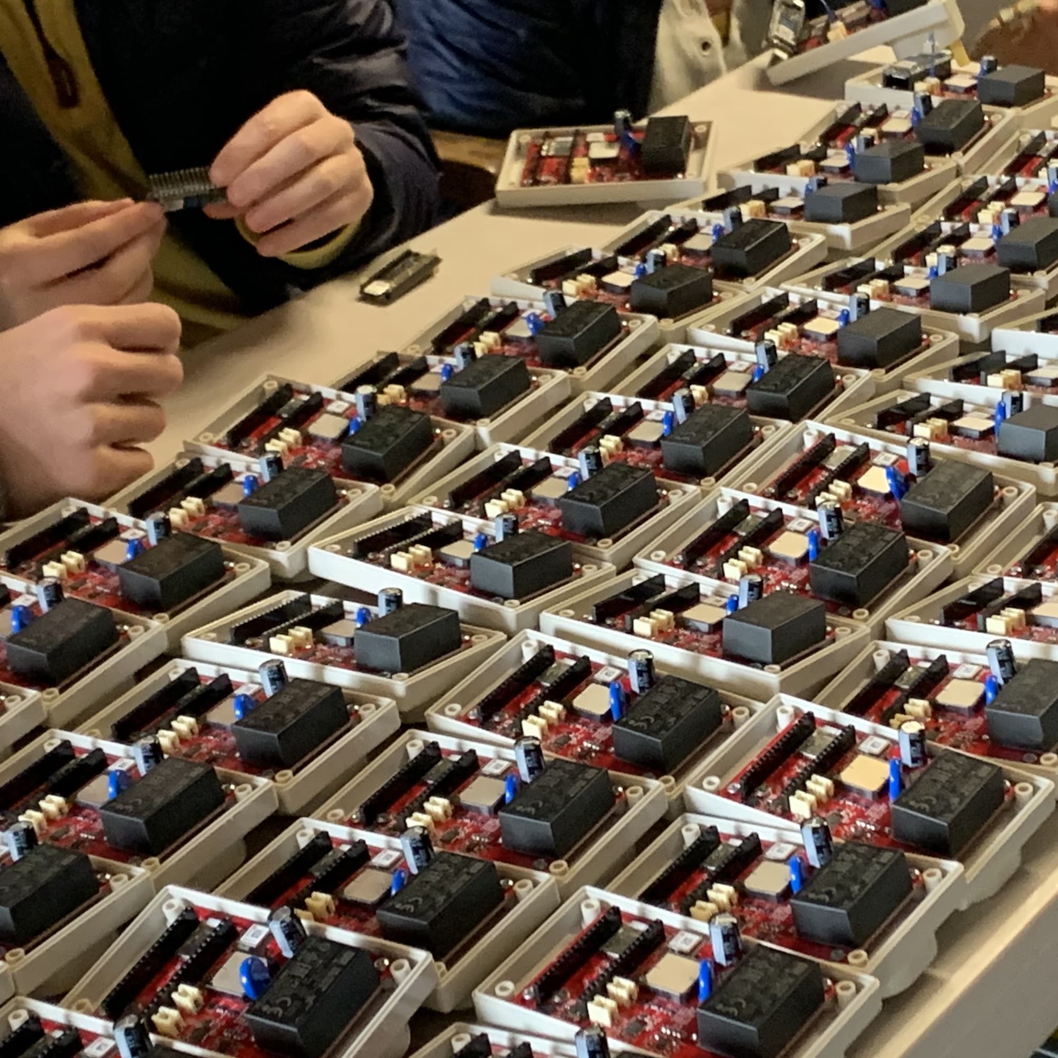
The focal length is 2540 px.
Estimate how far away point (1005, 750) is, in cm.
89.8
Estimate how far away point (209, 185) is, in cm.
116.0
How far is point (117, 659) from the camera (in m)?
0.977
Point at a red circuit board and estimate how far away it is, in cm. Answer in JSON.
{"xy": [772, 911], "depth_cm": 85.0}
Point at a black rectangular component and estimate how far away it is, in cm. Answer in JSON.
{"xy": [442, 903], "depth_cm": 84.3}
